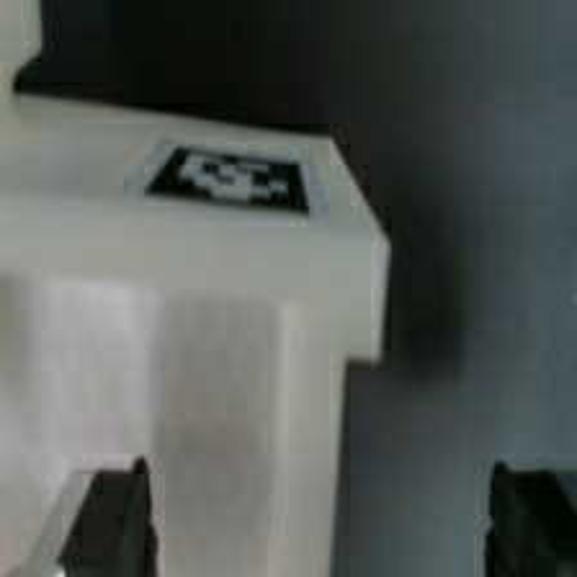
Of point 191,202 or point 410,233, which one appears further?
point 410,233

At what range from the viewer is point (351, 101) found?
83mm

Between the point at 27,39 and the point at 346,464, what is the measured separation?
8.4cm

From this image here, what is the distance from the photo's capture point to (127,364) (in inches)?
3.51

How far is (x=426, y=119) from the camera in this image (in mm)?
84

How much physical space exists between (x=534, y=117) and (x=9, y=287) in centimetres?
11.1

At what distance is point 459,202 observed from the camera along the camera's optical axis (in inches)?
3.45

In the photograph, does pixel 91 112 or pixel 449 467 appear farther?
pixel 449 467

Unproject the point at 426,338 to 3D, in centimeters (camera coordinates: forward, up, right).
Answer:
(9.3, -0.7, 3.1)

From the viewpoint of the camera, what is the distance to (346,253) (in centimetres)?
4.3

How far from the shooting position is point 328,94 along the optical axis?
82mm

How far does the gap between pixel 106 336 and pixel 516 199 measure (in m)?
0.09

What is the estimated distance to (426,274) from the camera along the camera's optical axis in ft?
0.30

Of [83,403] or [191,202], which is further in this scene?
[83,403]

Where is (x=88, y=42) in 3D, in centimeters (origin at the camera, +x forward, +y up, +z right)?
(7.9, 2.6, -3.9)

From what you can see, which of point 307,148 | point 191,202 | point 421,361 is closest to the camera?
point 191,202

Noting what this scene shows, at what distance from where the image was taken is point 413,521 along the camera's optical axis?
102mm

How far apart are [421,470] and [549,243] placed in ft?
0.13

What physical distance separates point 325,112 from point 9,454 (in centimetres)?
8.2

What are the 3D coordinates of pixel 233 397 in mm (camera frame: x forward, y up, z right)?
(92, -15, -13)

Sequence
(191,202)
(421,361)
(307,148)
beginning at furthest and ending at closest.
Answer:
1. (421,361)
2. (307,148)
3. (191,202)

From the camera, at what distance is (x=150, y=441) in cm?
9.3

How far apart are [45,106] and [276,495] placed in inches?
2.63
